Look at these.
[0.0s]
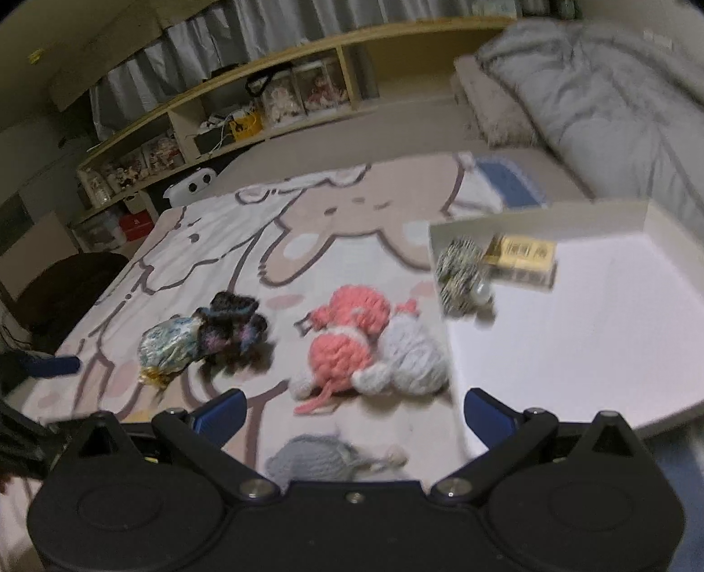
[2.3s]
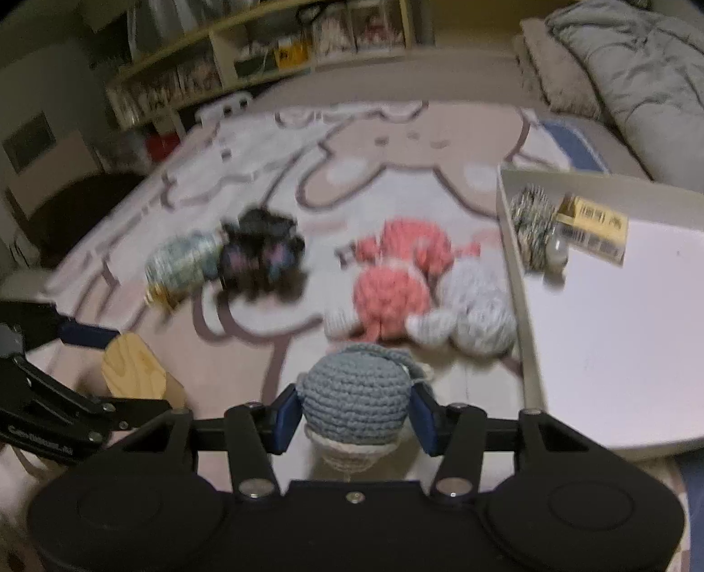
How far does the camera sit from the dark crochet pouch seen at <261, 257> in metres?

Around 0.268 meters

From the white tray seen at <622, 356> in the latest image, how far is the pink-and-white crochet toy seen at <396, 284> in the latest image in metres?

Around 0.177 meters

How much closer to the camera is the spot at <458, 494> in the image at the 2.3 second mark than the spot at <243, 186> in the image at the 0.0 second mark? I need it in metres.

0.737 meters

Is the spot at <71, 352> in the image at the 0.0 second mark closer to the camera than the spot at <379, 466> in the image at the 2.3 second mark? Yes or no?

No

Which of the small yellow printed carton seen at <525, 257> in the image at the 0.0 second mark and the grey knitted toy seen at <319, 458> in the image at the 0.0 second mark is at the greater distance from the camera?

The small yellow printed carton

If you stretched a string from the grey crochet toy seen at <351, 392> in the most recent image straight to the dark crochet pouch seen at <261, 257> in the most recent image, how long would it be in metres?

Around 0.182 meters

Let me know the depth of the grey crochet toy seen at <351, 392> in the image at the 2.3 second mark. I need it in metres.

Around 0.113 meters

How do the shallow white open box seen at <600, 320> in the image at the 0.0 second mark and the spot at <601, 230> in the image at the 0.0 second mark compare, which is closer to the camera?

The shallow white open box seen at <600, 320> in the image at the 0.0 second mark

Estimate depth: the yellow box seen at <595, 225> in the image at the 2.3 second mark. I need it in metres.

Around 0.241 meters

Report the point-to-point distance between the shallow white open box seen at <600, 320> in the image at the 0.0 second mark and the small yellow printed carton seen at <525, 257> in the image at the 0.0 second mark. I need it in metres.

Around 0.100 meters

